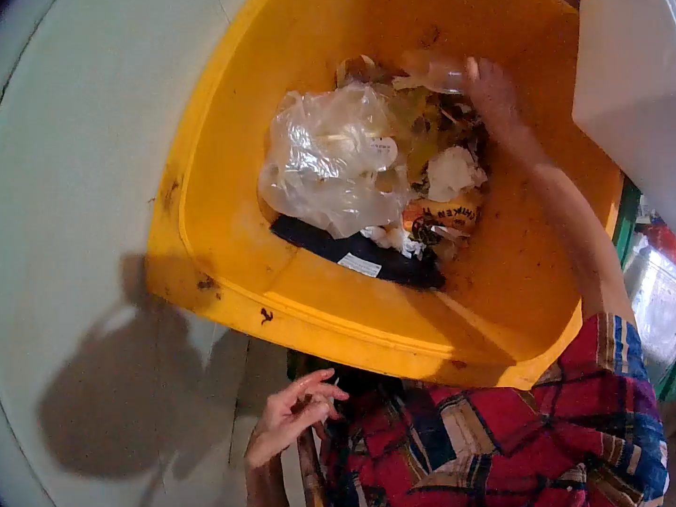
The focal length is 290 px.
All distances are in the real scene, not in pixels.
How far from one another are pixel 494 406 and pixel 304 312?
209mm

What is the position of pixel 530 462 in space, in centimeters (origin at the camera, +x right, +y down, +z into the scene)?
(13.0, 14.9, 13.1)

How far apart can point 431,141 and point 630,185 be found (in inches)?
18.87

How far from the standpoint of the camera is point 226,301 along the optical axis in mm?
293

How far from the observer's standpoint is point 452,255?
69.6 cm

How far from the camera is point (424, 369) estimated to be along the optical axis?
11.89 inches

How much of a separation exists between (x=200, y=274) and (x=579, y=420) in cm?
36.7

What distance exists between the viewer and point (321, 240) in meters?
0.611

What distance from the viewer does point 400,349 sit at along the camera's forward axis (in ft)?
0.965

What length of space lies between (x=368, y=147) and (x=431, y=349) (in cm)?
34.9

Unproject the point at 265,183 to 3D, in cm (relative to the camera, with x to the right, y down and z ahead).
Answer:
(-13.3, -12.6, 50.8)

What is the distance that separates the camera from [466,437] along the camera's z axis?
199 millimetres

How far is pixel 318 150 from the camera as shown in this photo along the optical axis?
46.2cm

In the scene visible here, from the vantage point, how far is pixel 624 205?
0.887 feet

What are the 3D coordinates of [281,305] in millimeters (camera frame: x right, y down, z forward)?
(-60, 53, 295)

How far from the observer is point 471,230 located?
2.161 feet
